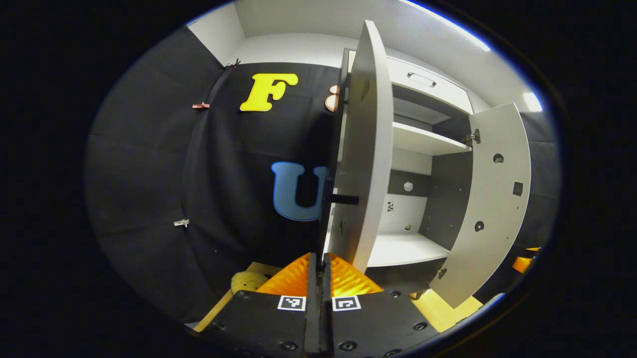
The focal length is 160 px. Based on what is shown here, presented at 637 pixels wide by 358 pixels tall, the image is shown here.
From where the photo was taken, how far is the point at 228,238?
0.252 metres

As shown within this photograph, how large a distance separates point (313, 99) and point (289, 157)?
0.117 meters

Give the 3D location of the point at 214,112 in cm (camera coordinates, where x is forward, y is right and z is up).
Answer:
(23.7, -20.3, 15.4)

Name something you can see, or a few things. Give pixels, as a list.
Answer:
- black handle peg (344, 199)

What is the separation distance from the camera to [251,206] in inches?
9.65

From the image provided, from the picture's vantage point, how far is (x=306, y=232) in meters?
0.239

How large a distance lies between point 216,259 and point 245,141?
0.958 ft

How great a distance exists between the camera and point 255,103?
0.776ft

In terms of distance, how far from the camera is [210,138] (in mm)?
241

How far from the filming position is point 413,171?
212 mm

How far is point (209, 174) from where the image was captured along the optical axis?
248 millimetres

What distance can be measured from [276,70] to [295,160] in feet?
0.699

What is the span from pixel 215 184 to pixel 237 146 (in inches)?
3.50

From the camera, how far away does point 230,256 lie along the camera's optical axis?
0.836ft

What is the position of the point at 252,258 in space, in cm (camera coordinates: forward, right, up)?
(25.0, -12.4, -16.6)
